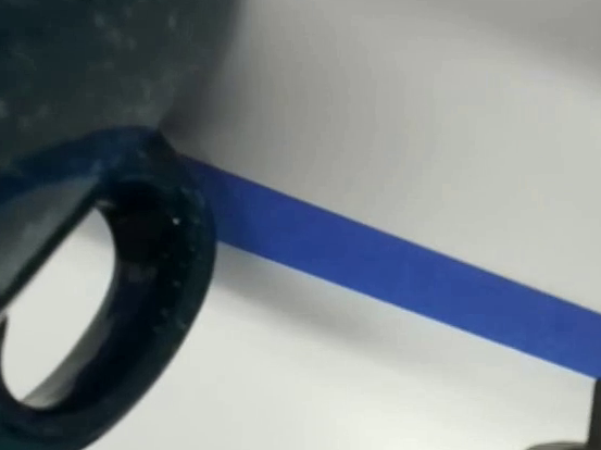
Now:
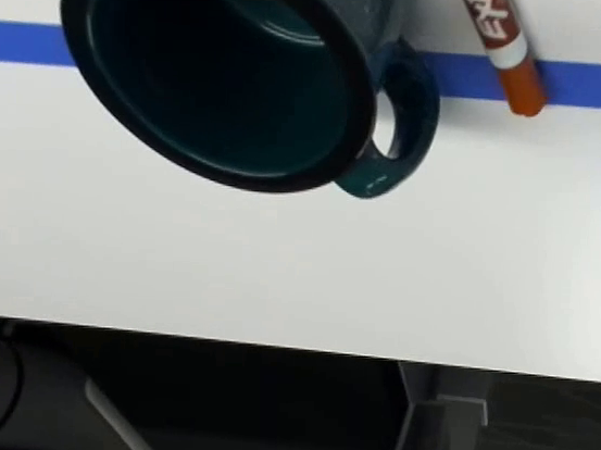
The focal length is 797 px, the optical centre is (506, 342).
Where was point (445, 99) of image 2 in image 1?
[248, 249]
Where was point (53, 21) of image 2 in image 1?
out of view
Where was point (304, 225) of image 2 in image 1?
out of view
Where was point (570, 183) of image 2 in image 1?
[431, 424]
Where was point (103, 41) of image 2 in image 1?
out of view
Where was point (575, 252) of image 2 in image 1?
out of view
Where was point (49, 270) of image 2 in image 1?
out of view
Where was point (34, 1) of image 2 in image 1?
out of view
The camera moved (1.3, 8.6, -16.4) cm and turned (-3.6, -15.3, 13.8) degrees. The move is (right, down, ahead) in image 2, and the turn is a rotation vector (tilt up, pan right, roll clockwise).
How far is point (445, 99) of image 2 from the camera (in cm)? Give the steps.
Match in image 1: (248, 249)
Lens distortion: small
Corrected for the turn = (248, 249) rotated by (3.6, 15.3, -13.8) degrees = (447, 241)
Parallax in y = 241 - 99 = 142 px
Pixels from centre = 241 - 342 = -101 px
Depth = (focal length × move down - pixels from centre × move ahead) / parallax = (797 × 8.6 - (-101) × (-16.4)) / 142 = (6854.2 - 1656.4) / 142 = 5197.8 / 142 = 36.6 cm
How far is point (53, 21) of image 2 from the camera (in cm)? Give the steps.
Match in image 1: out of view, so can't triangulate
Estimated depth ≈ 36.6 cm
